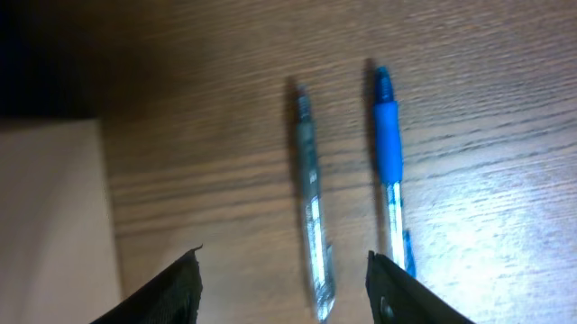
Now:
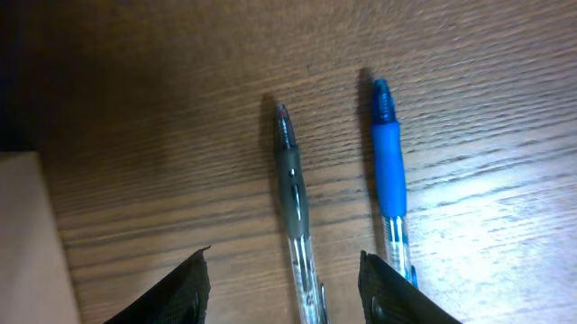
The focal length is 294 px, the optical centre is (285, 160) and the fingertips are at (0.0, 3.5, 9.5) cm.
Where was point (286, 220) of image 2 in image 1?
[301, 187]
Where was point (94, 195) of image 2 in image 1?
[141, 159]
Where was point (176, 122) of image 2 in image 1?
[212, 99]
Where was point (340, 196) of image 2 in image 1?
[347, 166]
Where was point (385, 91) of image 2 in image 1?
[385, 76]
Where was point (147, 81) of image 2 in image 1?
[191, 64]
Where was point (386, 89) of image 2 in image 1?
[386, 75]
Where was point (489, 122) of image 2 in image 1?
[471, 106]
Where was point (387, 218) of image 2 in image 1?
[386, 184]
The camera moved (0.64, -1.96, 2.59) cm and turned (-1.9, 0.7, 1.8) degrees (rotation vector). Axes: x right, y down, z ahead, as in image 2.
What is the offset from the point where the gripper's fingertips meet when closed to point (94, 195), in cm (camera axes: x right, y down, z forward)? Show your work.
Match in image 1: (141, 159)
Lens distortion: small
Corrected for the turn = (141, 159) rotated by (1.9, -0.7, -1.8) degrees = (136, 154)
Parallax in x = 136 - 94 = 42 px
Pixels from centre = 136 - 285 = -149 px
Depth = (focal length * move right - pixels from centre * move ahead) / parallax = (294 * 0.64 - (-149) * 2.59) / 42 = (188.16 - (-385.91)) / 42 = 574.07 / 42 = 13.7 cm
Right of the camera = (x - centre x) * depth / focal length = (94 - 285) * 13.7 / 294 = -8.9 cm
Down from the camera = (y - centre y) * depth / focal length = (195 - 160) * 13.7 / 294 = 1.6 cm
Offset = (right, down, depth) - fingertips = (-8.9, 1.6, 13.7) - (0.0, 3.5, 9.5) = (-8.9, -1.9, 4.2) cm
Between the fingers? no
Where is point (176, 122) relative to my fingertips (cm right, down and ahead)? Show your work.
Match in image 1: (212, 99)
Lens distortion: small
Corrected for the turn = (212, 99) rotated by (1.9, -0.7, -1.8) degrees = (206, 91)
Parallax in y = 91 - 122 = -31 px
Pixels from centre = 91 - 160 = -69 px
Depth = (focal length * move down - pixels from centre * move ahead) / parallax = (294 * (-1.96) - (-69) * 2.59) / (-31) = (-576.24 - (-178.71)) / (-31) = -397.53 / (-31) = 12.8 cm
Right of the camera = (x - centre x) * depth / focal length = (176 - 285) * 12.8 / 294 = -4.7 cm
Down from the camera = (y - centre y) * depth / focal length = (122 - 160) * 12.8 / 294 = -1.7 cm
Offset = (right, down, depth) - fingertips = (-4.7, -1.7, 12.8) - (0.0, 3.5, 9.5) = (-4.7, -5.2, 3.3) cm
Between the fingers? no
